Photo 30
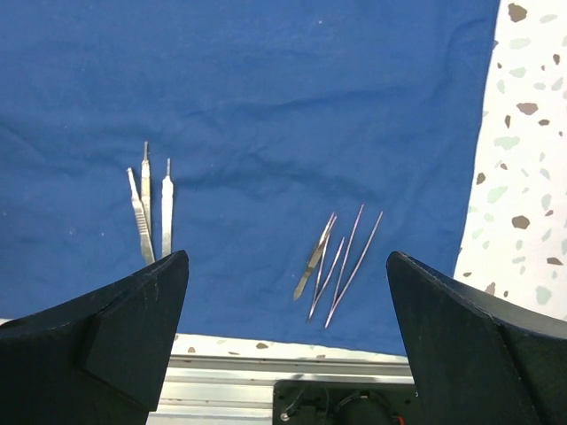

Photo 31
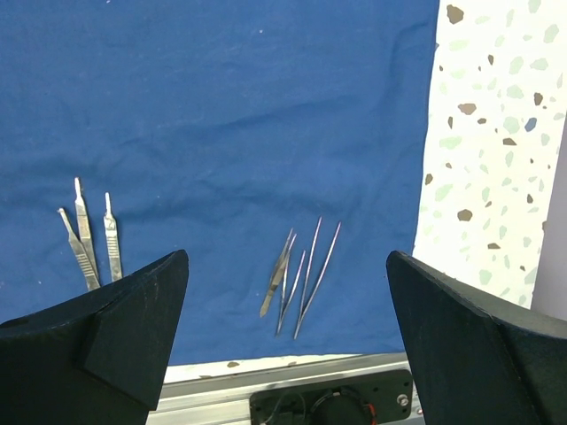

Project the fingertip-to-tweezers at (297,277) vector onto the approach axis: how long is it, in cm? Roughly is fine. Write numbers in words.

Ten centimetres.

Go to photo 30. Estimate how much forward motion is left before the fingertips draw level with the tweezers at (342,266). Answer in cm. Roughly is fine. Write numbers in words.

Eleven centimetres.

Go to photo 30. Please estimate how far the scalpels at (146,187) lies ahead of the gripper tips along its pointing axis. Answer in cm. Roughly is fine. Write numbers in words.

Sixteen centimetres.

